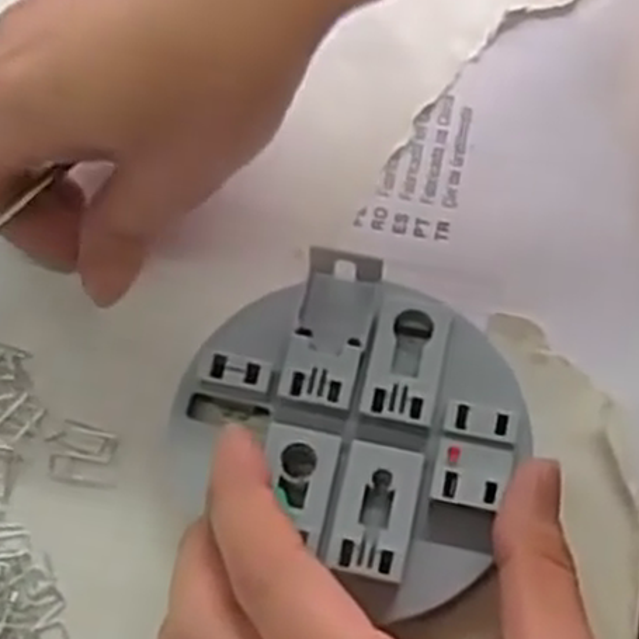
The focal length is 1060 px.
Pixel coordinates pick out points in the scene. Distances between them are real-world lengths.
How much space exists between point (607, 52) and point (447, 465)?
0.163 m

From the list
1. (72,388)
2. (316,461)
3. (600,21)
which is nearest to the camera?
(316,461)

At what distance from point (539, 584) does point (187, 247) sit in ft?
0.504

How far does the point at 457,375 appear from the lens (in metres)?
0.310

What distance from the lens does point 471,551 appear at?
294 mm

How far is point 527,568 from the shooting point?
0.273 metres

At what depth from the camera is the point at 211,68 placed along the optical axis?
0.878 feet

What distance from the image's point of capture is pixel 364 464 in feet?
0.979

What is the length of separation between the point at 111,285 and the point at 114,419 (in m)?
0.044

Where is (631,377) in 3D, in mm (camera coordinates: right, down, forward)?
(94, 17, 324)

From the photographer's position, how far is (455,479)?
0.294 metres

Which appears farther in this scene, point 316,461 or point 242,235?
point 242,235

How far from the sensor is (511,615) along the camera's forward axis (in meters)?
0.268

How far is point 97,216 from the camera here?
12.57 inches

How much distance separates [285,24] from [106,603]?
0.554 feet

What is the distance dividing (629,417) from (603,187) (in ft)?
0.257

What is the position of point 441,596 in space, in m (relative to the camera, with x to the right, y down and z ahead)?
(0.033, 0.075, 0.290)

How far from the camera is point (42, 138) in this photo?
0.280m

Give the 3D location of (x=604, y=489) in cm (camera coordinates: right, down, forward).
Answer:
(8.4, 5.0, 31.5)

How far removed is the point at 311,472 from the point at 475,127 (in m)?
0.141

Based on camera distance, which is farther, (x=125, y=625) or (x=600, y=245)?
(x=600, y=245)

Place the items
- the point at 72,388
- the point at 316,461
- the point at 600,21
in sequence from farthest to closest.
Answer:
1. the point at 600,21
2. the point at 72,388
3. the point at 316,461

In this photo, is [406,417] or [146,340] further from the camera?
[146,340]
